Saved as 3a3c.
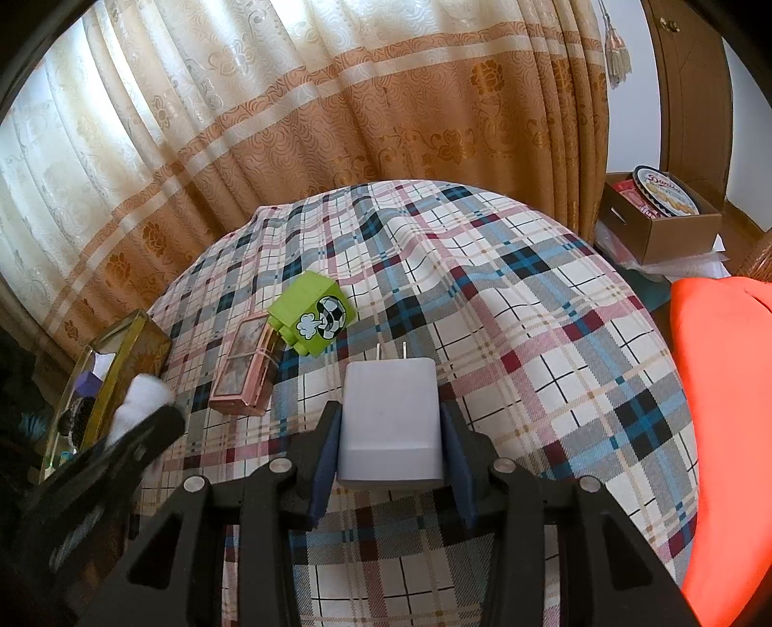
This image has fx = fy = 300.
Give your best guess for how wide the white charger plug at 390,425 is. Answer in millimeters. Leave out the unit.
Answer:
36
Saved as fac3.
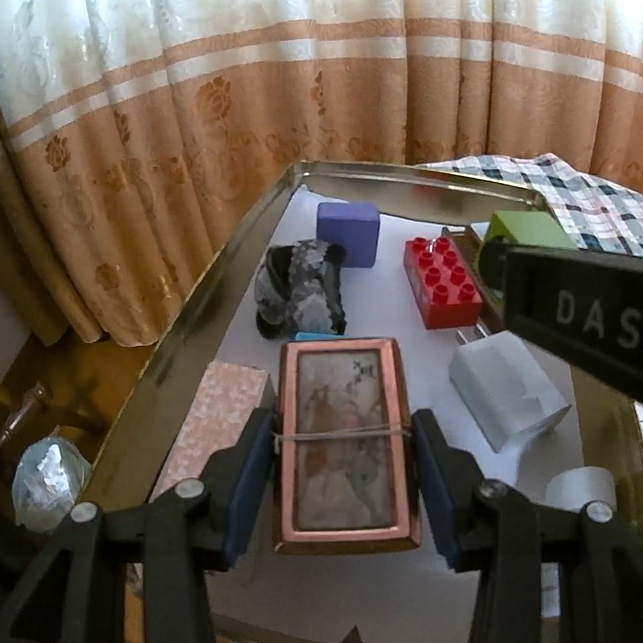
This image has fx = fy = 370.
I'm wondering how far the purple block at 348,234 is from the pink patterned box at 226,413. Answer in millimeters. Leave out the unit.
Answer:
140
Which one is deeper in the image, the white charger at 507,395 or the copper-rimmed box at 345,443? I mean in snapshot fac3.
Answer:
white charger
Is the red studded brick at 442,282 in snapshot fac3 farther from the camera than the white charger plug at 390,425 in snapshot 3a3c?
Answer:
Yes
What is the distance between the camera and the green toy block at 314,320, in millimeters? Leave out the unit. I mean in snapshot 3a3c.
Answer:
165
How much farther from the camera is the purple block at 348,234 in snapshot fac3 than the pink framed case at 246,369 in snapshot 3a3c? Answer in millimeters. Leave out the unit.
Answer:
57
